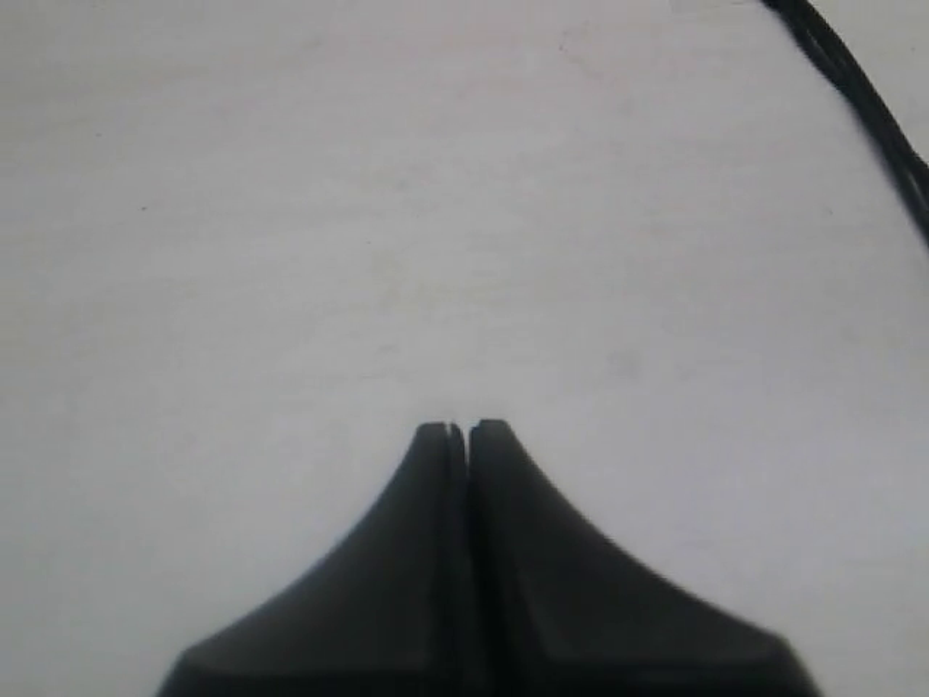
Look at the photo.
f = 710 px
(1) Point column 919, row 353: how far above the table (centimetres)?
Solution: 0.0
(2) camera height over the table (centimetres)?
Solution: 39.0
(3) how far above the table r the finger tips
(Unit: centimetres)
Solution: 26.8
